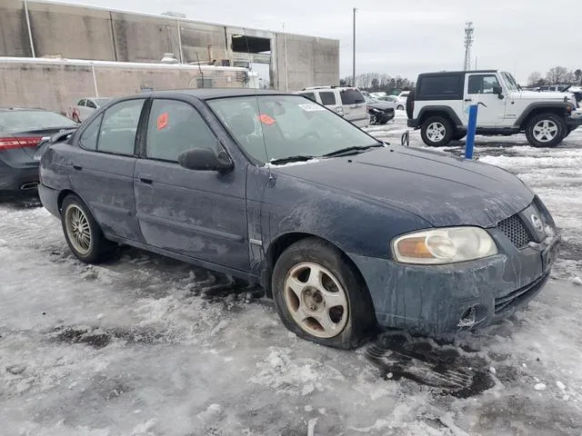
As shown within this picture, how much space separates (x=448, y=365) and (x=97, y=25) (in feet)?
117

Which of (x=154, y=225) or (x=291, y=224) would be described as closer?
(x=291, y=224)

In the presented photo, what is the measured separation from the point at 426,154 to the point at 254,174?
4.67 ft

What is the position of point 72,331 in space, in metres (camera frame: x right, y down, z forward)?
(-1.52, 0.79, 3.34)

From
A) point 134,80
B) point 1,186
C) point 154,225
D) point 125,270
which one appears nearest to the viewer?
point 154,225

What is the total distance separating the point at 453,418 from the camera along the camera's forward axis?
230cm

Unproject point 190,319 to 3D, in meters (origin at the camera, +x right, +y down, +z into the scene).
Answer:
(-0.71, 0.72, 3.40)

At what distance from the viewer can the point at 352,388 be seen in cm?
255

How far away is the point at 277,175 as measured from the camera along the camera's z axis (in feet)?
9.93

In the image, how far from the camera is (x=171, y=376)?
2744 millimetres

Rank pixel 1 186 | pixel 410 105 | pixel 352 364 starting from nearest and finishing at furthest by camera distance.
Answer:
pixel 352 364
pixel 1 186
pixel 410 105

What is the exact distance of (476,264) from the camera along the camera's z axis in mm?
2492

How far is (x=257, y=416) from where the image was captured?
2.38m

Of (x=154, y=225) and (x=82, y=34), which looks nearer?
(x=154, y=225)

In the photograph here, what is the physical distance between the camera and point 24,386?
270 centimetres

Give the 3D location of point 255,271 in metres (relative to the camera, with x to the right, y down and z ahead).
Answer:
(-0.24, 0.36, 3.24)

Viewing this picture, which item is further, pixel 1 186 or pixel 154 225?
pixel 1 186

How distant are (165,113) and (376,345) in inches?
93.7

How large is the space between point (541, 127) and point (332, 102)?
6.58 metres

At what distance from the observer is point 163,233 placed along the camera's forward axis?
373 cm

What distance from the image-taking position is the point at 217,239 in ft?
11.0

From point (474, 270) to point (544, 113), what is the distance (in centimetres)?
1127

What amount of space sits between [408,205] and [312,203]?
55 cm
